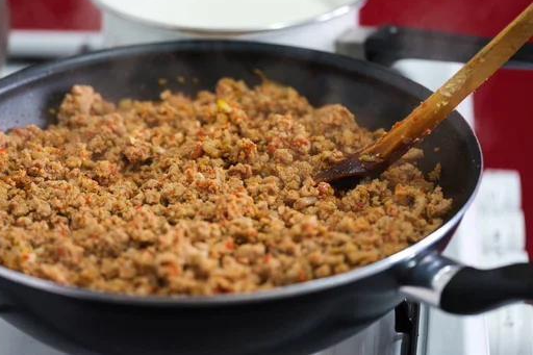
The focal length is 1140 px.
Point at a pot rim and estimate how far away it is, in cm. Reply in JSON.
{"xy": [225, 31], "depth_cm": 73.4}
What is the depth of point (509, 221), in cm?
76.2
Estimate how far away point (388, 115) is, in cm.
68.3
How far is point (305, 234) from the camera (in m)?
0.585
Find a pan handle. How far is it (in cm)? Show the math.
Pixel: (467, 285)
Edge pixels: (404, 283), (532, 287)
Span in pixels = √((532 − 404)² + (287 − 283)²) = 128 px
Physical span ≈ 6.0 cm
Distance from the camera = focal length × physical span / span in pixels = 1140 × 6.0 / 128 = 53.4 cm
